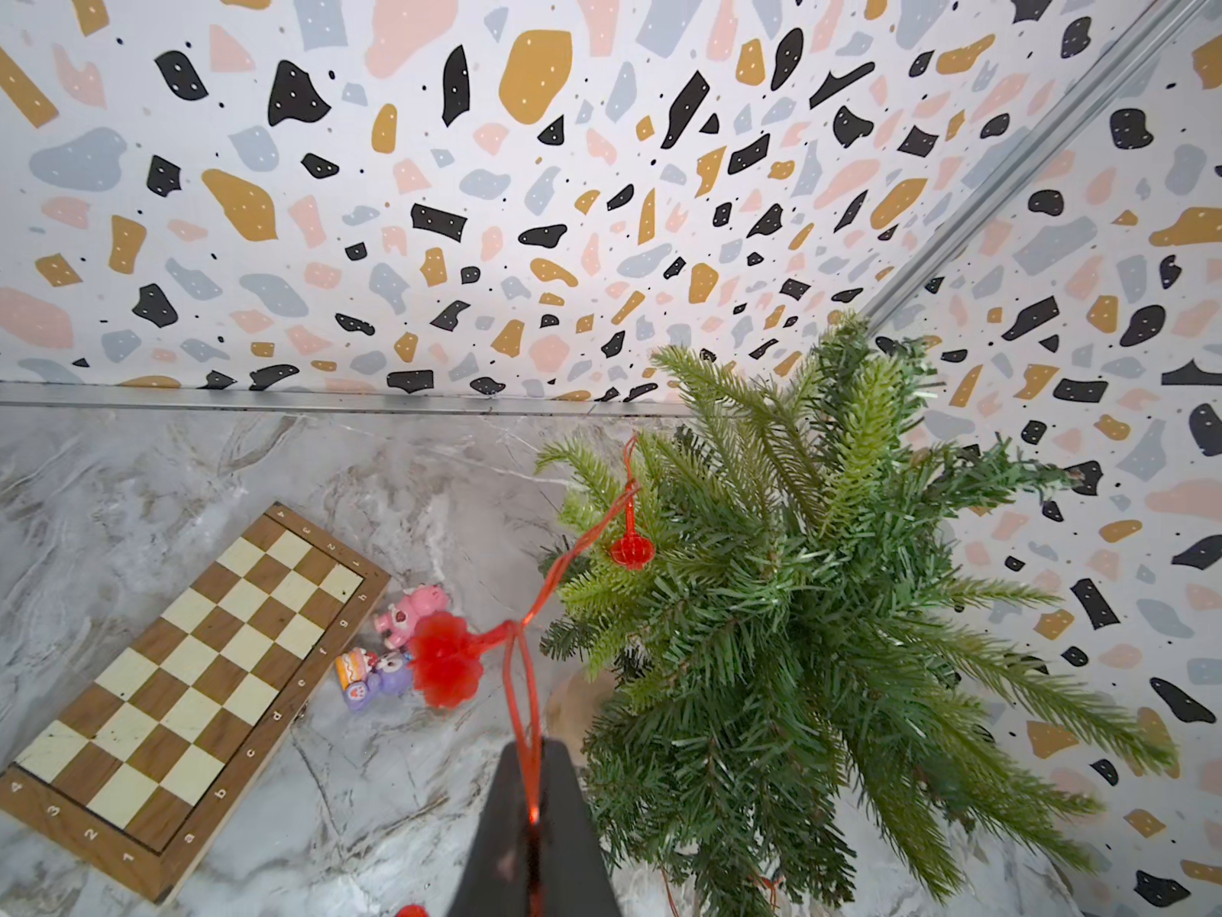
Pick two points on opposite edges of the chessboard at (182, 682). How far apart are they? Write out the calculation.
True span: about 12.0 cm
Edges: (129, 646), (275, 747)
Span in pixels = sqrt((275 - 129)^2 + (747 - 646)^2) = 178 px
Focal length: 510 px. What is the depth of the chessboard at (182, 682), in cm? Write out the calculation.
Distance from the camera = focal length * true span / span in pixels = 510 * 12.0 / 178 = 34.4 cm
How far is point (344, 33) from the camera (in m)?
0.35
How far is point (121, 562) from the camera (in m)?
0.41
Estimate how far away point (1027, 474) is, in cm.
20.8
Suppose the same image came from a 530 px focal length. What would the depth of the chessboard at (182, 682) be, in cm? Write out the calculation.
Distance from the camera = focal length * true span / span in pixels = 530 * 12.0 / 178 = 35.7 cm
